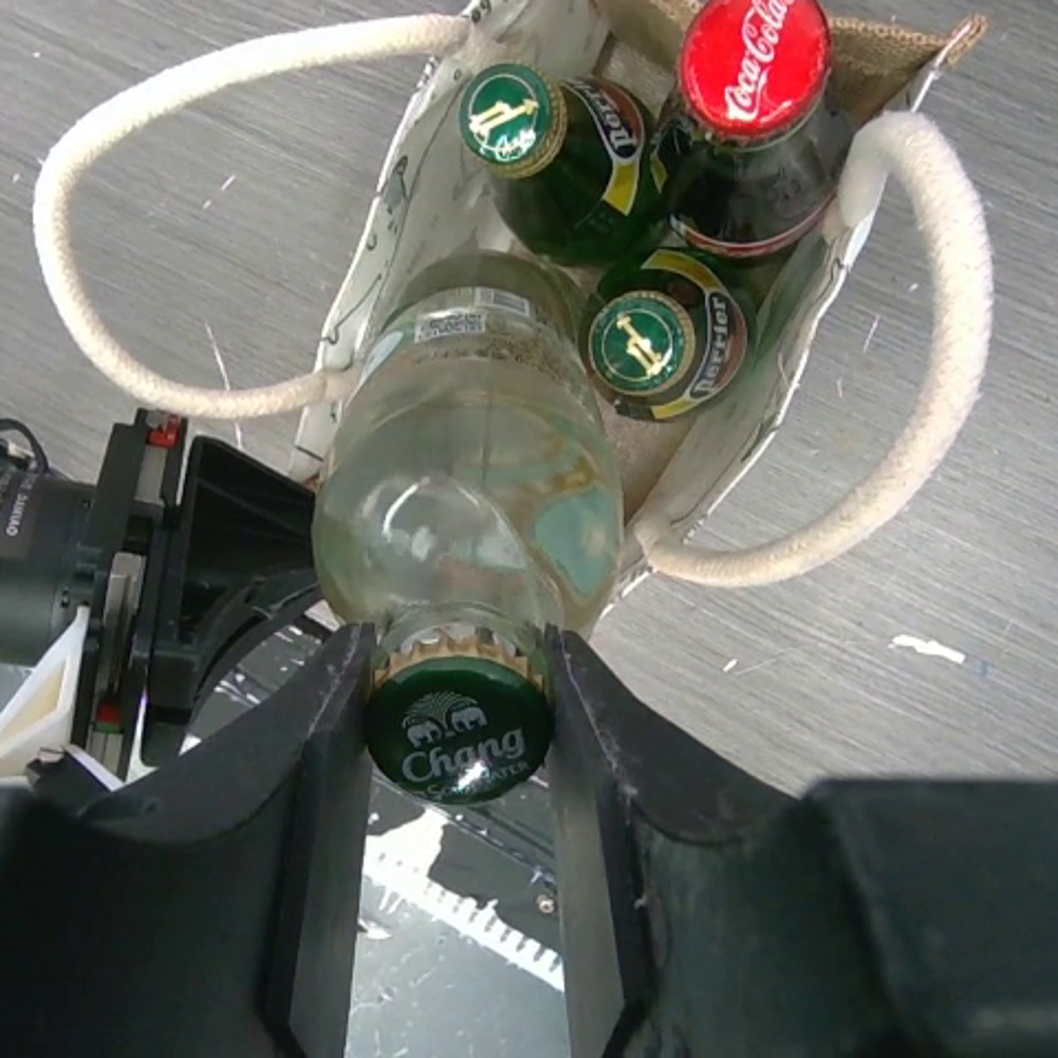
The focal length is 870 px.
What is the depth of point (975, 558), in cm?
39.3
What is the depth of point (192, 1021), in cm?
3.4
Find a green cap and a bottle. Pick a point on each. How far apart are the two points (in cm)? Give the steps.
Green cap: pixel (461, 710), depth ~ 11.4 cm
Bottle: pixel (470, 523), depth ~ 15.0 cm
Gap in the image plane ~ 2.5 cm
Depth gap = 15.0 - 11.4 = 3.6 cm
Straight-line distance = sqrt(gap in the image plane**2 + depth gap**2) = sqrt(2.5**2 + 3.6**2) = 4.4 cm
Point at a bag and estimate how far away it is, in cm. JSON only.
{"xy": [430, 210], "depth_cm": 32.7}
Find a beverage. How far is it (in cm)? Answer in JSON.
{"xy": [754, 133], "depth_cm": 16.3}
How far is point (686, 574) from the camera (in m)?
0.24
